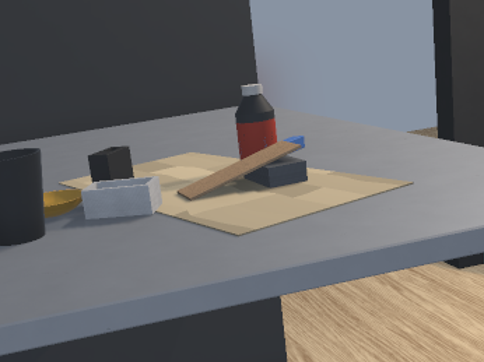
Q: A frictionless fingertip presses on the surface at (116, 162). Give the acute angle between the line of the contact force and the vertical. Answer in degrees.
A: roughly 90°
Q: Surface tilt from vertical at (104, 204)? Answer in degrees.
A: roughly 0°
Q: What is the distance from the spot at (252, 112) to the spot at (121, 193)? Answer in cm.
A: roughly 26cm
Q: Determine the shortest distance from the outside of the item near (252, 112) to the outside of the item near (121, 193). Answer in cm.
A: roughly 18cm
